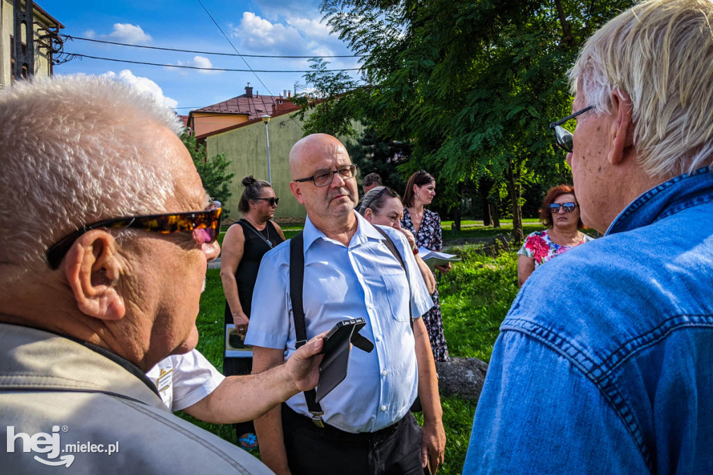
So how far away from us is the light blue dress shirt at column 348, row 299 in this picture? I'd estimate 1.89 m.
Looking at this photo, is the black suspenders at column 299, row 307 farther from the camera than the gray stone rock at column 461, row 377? no
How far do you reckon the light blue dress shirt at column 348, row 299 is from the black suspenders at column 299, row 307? Best guess: 0.16 m.
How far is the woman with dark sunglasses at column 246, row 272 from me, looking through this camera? The camera is 3.06 m from the woman with dark sunglasses at column 246, row 272.
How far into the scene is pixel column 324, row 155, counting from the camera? I'd estimate 2.13 m.
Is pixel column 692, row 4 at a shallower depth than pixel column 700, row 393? no
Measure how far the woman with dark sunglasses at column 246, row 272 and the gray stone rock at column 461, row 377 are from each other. About 1.35 m.
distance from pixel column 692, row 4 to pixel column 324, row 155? Best guess: 1.26 m.
